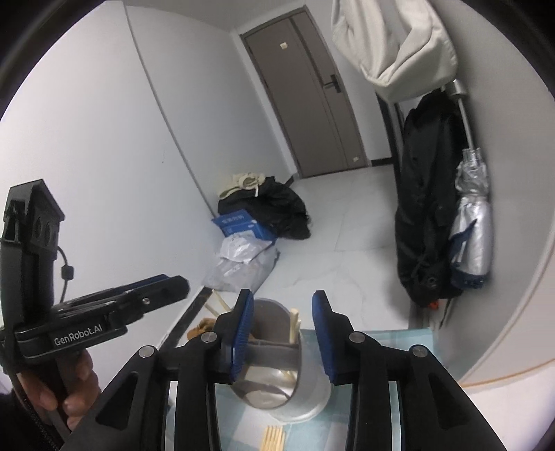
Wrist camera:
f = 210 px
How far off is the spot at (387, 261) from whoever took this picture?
99.3 cm
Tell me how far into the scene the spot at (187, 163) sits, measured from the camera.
121.8 cm
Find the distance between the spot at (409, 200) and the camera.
31.2 cm
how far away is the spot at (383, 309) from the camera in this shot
78.7 cm
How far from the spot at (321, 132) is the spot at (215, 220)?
157.9 cm
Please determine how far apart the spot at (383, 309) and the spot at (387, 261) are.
29.9 cm
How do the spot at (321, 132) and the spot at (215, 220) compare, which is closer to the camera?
the spot at (215, 220)
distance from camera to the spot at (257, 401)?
19.7 cm
